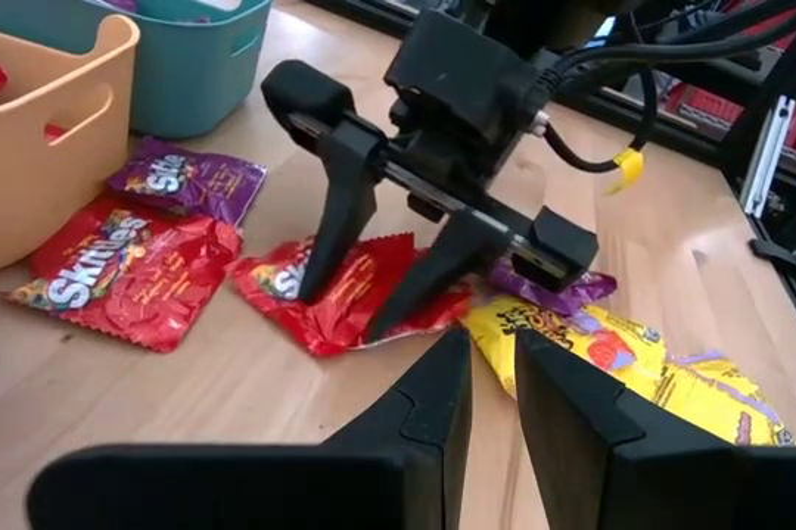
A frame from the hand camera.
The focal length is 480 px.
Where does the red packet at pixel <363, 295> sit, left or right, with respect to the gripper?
left

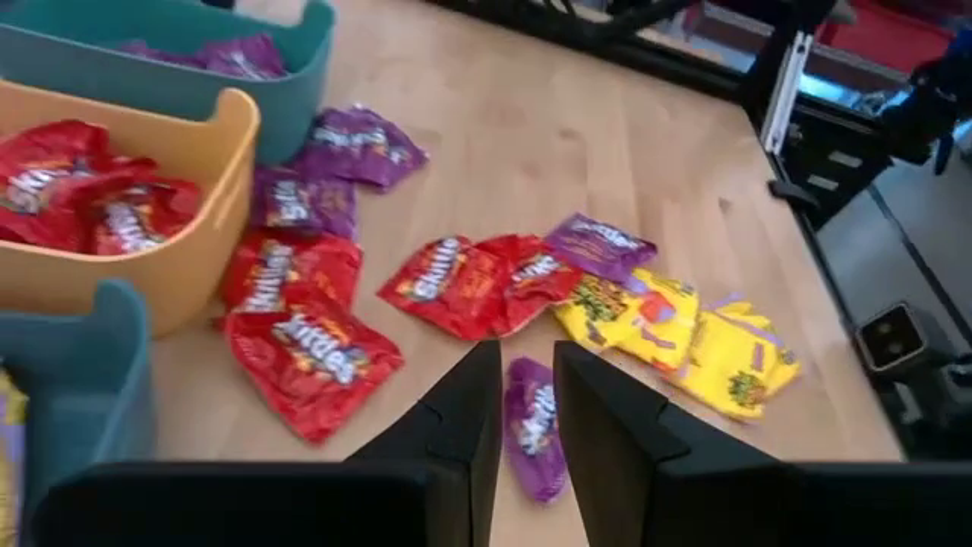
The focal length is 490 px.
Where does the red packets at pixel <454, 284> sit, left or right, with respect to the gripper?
left

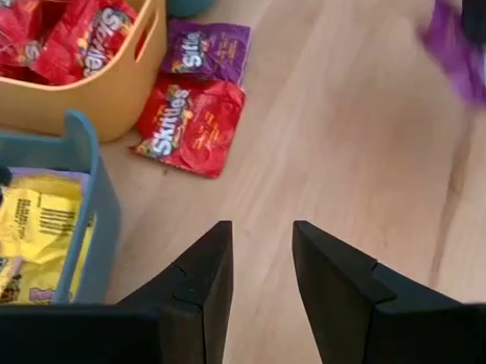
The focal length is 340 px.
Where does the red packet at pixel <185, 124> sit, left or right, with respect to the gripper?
left

